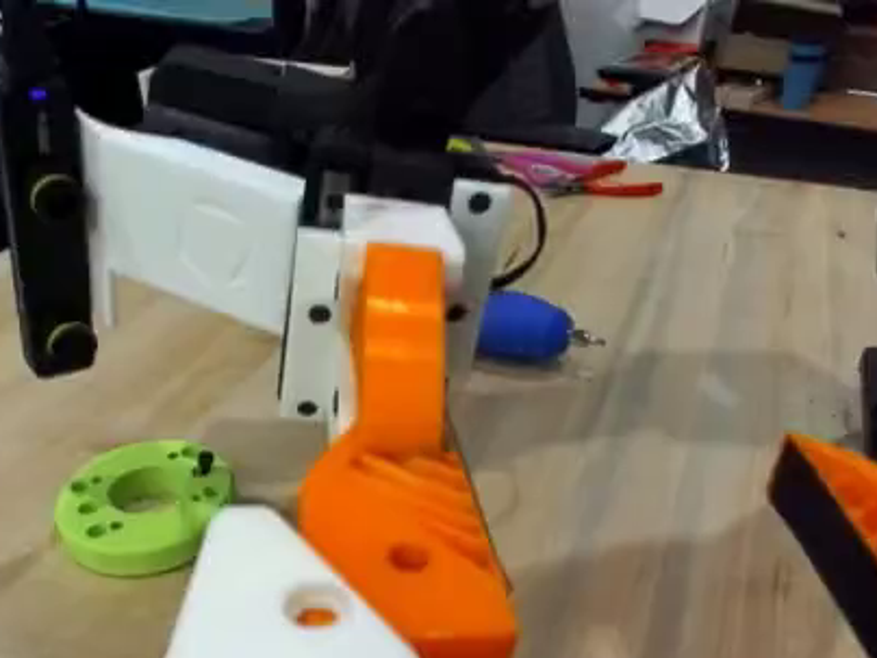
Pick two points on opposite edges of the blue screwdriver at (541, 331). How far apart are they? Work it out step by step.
Real span ≈ 4.2 cm
Opposite edges: (541, 298), (541, 361)
Span in the image = 361 - 298 = 63 px
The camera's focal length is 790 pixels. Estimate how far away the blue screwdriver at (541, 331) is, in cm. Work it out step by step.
Distance from the camera = focal length × real span / span in the image = 790 × 4.2 / 63 = 52.7 cm
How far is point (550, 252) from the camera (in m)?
0.710
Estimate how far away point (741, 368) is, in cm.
54.8
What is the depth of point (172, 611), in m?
0.363
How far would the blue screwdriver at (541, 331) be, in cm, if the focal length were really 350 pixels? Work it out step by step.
Distance from the camera = focal length × real span / span in the image = 350 × 4.2 / 63 = 23.3 cm
